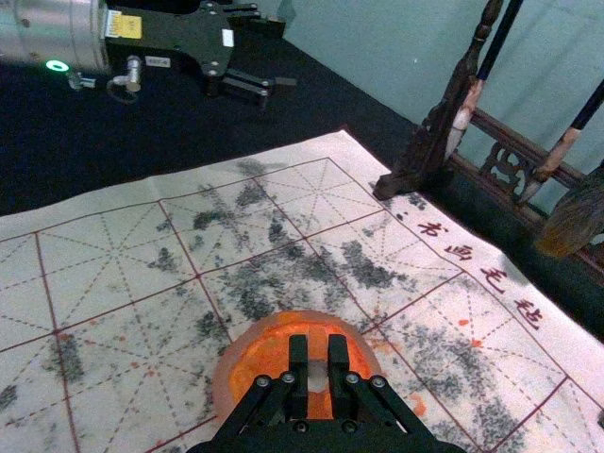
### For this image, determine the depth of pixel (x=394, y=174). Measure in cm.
36.9 cm

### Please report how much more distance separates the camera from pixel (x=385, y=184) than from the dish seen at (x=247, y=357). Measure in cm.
14.2 cm

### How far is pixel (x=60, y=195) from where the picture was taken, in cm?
33.6 cm

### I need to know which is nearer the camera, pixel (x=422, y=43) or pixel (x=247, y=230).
Pixel (x=247, y=230)

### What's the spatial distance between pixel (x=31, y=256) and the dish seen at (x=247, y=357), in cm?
19.1 cm

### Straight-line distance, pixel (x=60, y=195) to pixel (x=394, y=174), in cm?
31.4 cm

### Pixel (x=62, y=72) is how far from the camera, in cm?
28.7 cm

